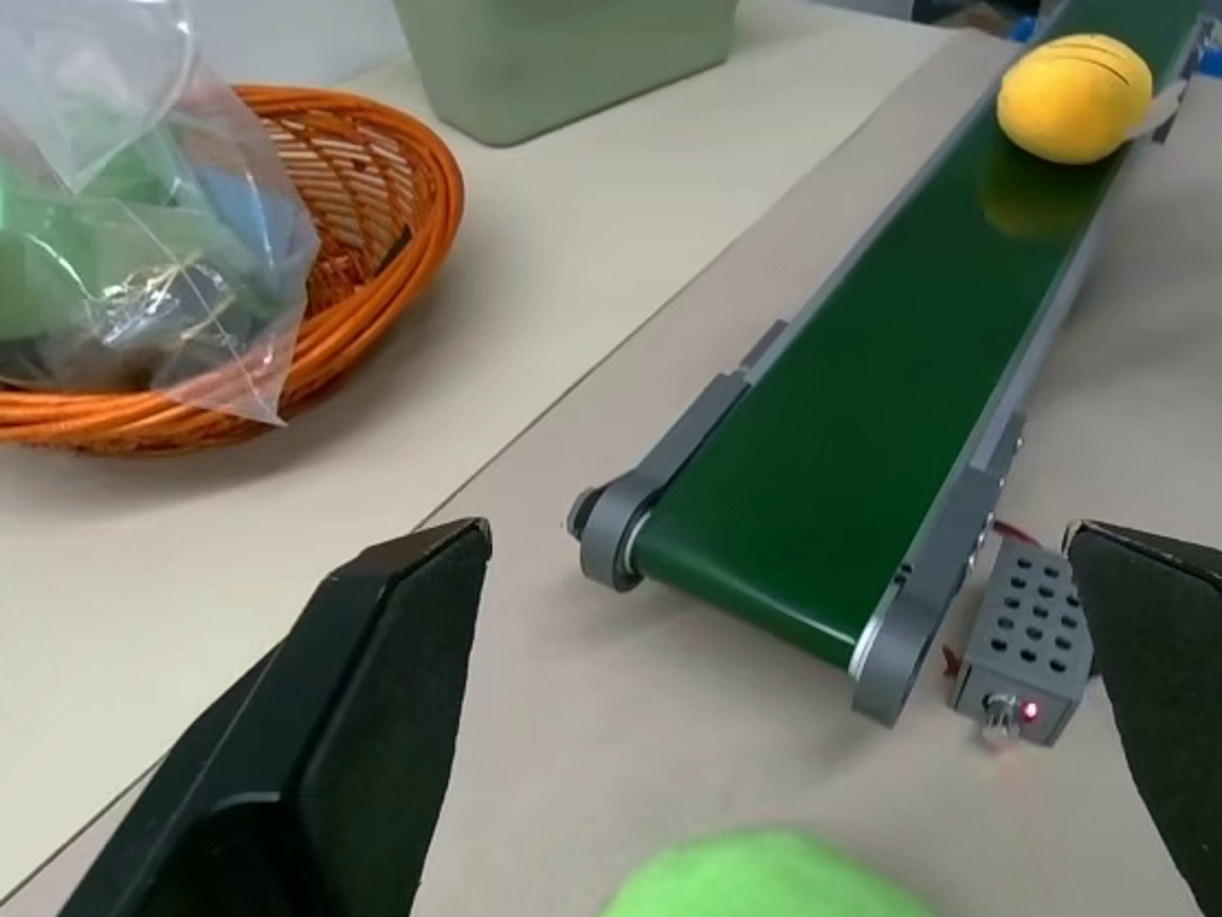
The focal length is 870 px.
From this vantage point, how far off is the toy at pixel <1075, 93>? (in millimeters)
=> Measured from the camera, the toy at pixel <1075, 93> is 422 mm away.
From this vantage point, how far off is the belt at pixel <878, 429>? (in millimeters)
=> Measured from the camera, the belt at pixel <878, 429> is 304 mm away.
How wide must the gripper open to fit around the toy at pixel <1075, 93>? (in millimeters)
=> For the toy at pixel <1075, 93>, the width is 69 mm.
